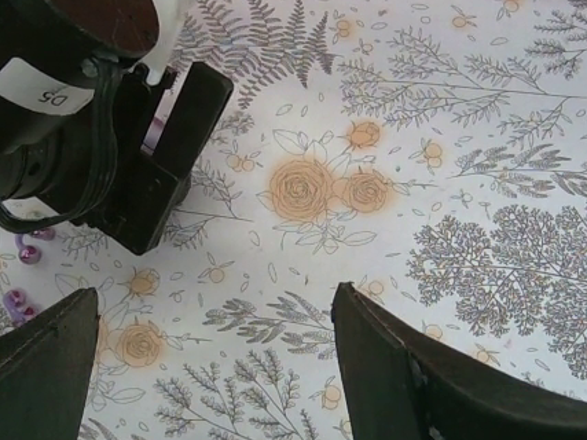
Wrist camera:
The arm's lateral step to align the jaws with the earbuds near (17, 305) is 130 mm left.
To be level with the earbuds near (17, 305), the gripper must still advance 105 mm.
